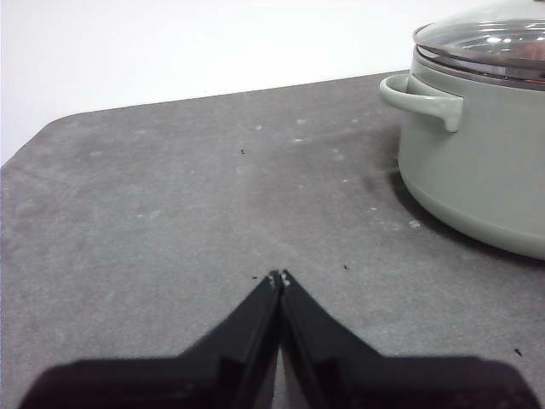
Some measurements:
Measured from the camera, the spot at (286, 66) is 748 mm away.
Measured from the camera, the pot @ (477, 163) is 268 mm away.
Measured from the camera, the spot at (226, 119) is 623 mm away.
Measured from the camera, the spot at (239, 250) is 338 mm away.
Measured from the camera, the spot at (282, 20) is 704 mm away.
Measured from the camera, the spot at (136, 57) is 691 mm away.
